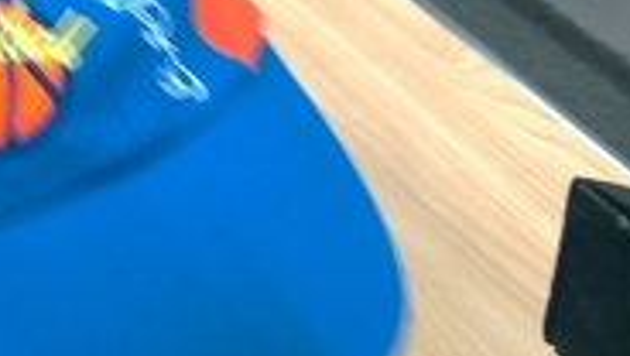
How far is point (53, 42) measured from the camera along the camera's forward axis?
153 mm

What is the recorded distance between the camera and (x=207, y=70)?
18.5 cm

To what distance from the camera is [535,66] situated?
145.2 centimetres

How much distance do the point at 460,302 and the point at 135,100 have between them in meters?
0.313

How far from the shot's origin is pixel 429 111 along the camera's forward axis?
1.707ft

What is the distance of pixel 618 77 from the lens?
147.6cm

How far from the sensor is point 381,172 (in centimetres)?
48.2

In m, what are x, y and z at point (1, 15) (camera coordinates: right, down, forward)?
(-0.066, -0.034, 0.148)

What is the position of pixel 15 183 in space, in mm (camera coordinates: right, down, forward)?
(-65, 1, 154)

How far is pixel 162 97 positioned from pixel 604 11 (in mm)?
1548

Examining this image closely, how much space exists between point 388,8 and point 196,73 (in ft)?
1.340

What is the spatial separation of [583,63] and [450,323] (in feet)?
3.809

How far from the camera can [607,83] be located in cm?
146.0

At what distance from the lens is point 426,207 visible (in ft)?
1.558

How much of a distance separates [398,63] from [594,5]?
3.854ft

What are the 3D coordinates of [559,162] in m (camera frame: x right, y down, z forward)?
(0.154, -0.010, 0.518)

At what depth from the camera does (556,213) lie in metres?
0.493
